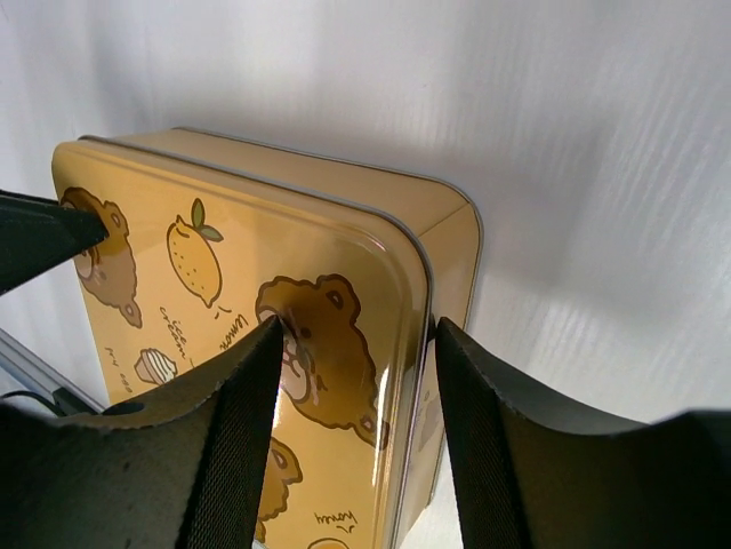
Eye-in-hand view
<question>What is the true 3D distance from the surface at (464, 418) to the surface at (443, 47)?
(A) 7.2 centimeters
(B) 2.9 centimeters
(C) 4.5 centimeters
(D) 11.5 centimeters</question>
<answer>D</answer>
<question>What is the true 3D distance from the surface at (699, 89) to the surface at (175, 421)?
(A) 9.8 centimeters
(B) 14.4 centimeters</question>
<answer>B</answer>
<question>What is the true 3D distance from the surface at (362, 223) to the surface at (535, 341)?
(A) 15.5 centimeters
(B) 28.1 centimeters
(C) 8.5 centimeters
(D) 51.1 centimeters</question>
<answer>C</answer>
<question>How far off is the surface at (362, 223) from whoever took this picture?
(A) 102.7 centimeters
(B) 25.1 centimeters
(C) 50.8 centimeters
(D) 12.4 centimeters</question>
<answer>D</answer>
<question>What distance separates the surface at (699, 89) from the camera?
(A) 16.2 centimeters
(B) 8.3 centimeters
(C) 11.6 centimeters</question>
<answer>C</answer>
<question>Under 20 centimeters from the camera, the surface at (464, 418)?
(A) No
(B) Yes</question>
<answer>B</answer>
